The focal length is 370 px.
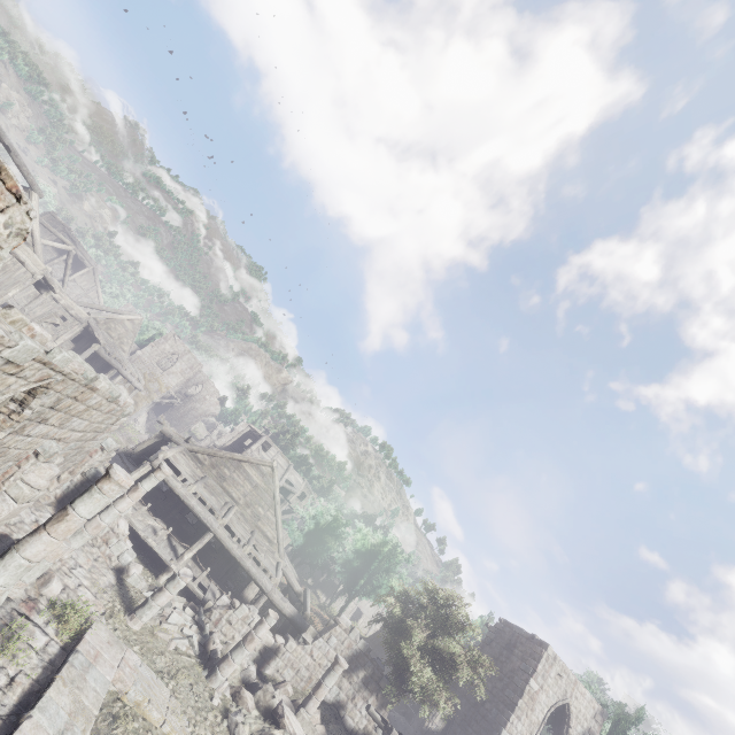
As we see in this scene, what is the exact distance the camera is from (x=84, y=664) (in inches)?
350

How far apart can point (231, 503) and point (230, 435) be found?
54.0 m

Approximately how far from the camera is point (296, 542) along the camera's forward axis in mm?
31188

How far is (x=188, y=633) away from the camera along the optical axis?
45.6 ft

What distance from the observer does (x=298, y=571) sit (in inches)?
1615

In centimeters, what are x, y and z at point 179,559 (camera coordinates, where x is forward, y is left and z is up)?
(1723, 881, -902)

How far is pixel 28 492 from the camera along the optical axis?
9953 millimetres

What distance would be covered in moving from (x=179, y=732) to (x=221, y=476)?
1214cm

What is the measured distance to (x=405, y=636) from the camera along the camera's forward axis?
18.7m

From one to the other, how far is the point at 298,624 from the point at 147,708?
9613 mm

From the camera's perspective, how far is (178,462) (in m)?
19.1

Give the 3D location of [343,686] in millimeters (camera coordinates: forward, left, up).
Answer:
(16750, 1073, -14525)

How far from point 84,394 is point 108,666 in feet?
23.4

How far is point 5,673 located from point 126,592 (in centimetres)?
735

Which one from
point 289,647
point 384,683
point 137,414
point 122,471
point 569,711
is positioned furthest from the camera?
point 137,414

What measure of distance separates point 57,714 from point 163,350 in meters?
46.1

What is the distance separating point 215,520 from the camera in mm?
18297

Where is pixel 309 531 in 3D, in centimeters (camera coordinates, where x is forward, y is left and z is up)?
(3183, 502, -1417)

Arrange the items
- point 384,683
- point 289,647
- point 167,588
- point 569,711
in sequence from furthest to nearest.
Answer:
point 569,711, point 384,683, point 289,647, point 167,588

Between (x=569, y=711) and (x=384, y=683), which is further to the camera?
(x=569, y=711)

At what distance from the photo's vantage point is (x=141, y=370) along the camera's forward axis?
151 feet

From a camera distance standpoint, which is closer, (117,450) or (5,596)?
(5,596)

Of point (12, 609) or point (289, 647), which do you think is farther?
point (289, 647)
